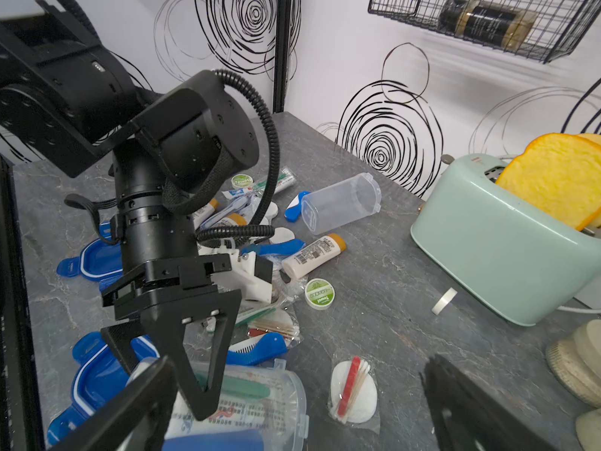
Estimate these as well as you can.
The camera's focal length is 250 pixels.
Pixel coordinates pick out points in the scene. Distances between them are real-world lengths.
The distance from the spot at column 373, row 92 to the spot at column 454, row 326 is 545 mm.
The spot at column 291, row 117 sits 849 mm from the camera.
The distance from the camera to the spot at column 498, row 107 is 479 mm.
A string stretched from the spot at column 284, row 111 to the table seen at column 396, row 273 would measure 654 mm.
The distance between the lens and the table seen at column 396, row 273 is 443 mm.
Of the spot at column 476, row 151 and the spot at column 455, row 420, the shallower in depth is the spot at column 455, row 420.
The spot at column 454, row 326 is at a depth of 386 mm.
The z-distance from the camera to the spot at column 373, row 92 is 659 mm.
